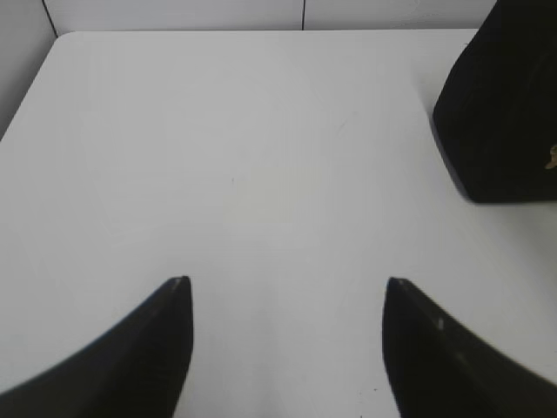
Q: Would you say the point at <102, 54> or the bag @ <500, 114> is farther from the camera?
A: the point at <102, 54>
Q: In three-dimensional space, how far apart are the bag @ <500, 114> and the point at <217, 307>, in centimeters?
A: 30.9 centimeters
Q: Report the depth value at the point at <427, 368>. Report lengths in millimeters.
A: 88 millimeters
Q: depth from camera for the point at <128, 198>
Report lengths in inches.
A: 16.9 inches
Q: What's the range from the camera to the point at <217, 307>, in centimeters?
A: 35.2 centimeters
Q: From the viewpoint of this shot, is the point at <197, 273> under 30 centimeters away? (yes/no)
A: no
